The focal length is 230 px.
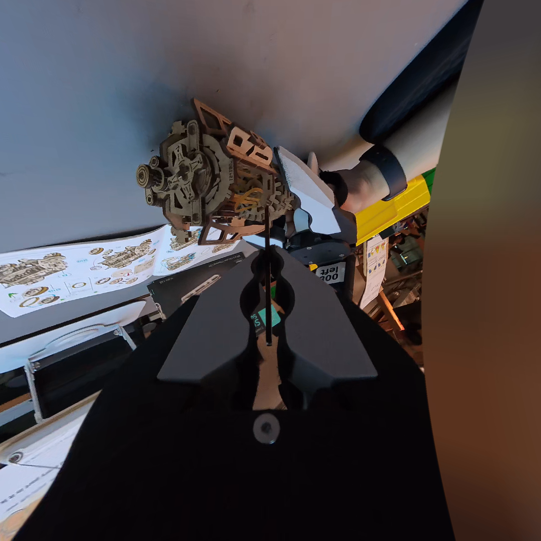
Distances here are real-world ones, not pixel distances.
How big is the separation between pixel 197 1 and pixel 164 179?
0.260 feet

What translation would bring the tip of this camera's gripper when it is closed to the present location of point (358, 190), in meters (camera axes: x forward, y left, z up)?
(0.094, -0.097, 0.074)

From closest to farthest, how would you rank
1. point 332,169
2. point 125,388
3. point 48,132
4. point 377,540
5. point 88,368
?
point 377,540, point 125,388, point 48,132, point 332,169, point 88,368

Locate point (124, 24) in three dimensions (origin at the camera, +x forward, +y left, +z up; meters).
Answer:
(0.095, 0.061, 0.103)

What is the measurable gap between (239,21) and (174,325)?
0.151 m

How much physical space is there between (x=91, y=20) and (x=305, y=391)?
0.160m

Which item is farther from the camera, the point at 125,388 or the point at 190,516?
the point at 125,388

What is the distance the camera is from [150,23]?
0.325 ft

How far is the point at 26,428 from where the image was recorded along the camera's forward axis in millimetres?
1501

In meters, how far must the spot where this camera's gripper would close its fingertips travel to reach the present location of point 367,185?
0.185

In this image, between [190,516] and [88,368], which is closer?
[190,516]

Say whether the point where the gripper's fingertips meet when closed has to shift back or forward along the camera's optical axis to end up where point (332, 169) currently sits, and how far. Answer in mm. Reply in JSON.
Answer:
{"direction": "forward", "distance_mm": 193}

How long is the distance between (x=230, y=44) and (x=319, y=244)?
0.164 meters

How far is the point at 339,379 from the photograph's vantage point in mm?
64

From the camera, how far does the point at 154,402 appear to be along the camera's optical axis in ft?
0.193

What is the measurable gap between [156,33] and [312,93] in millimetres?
124

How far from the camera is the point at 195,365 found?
0.068 metres

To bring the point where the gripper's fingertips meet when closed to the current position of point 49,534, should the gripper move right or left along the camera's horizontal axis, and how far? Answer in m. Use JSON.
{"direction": "left", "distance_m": 0.036}

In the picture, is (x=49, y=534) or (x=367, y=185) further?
(x=367, y=185)

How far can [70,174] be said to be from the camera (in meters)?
0.141

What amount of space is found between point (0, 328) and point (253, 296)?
13.85 inches

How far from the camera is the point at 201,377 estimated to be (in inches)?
2.52

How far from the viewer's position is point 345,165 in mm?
358

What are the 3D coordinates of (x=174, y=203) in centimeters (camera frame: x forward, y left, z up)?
(14.0, 5.9, 4.1)

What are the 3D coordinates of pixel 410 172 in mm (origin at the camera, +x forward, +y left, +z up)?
(275, -170, 119)

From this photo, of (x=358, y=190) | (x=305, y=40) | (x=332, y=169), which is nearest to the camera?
(x=305, y=40)

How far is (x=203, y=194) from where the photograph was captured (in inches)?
4.87
